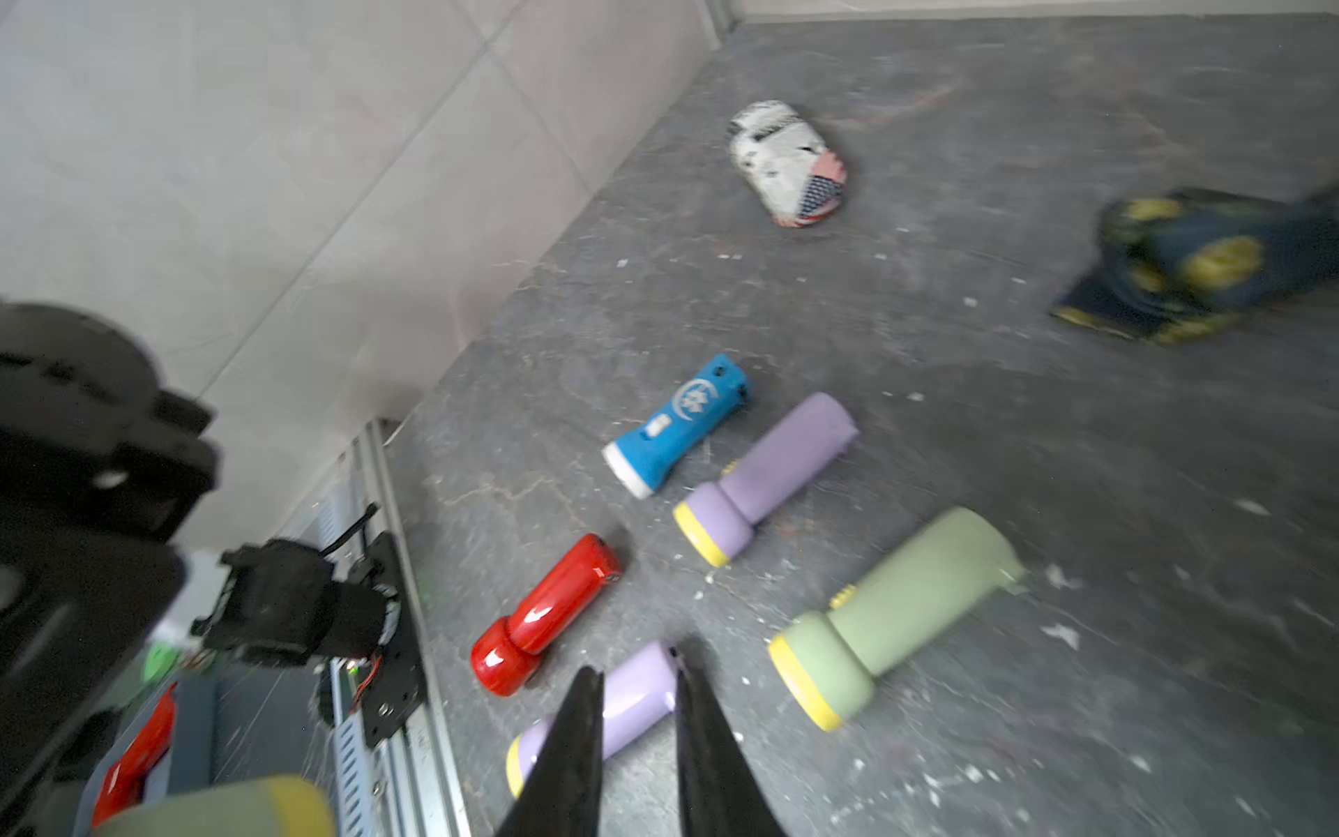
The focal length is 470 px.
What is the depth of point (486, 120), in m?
0.575
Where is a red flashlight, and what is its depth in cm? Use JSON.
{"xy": [504, 658], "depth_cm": 33.6}
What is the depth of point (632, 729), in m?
0.277
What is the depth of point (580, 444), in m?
0.436
